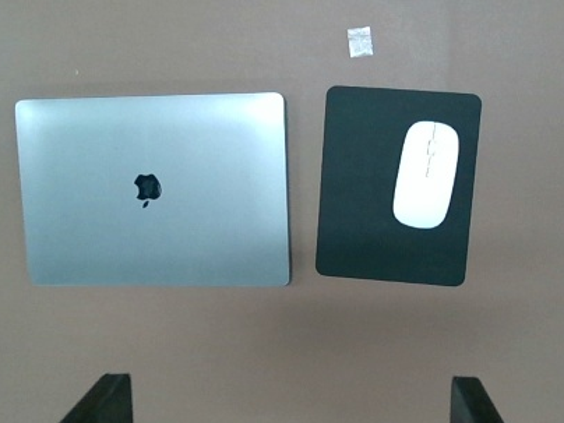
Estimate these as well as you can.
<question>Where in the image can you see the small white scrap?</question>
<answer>[360, 43]</answer>
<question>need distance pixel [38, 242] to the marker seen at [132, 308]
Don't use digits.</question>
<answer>Not visible.</answer>
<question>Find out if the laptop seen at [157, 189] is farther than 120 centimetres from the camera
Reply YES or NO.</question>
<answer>NO.</answer>
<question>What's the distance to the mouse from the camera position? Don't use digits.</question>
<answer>Fifty-seven centimetres.</answer>
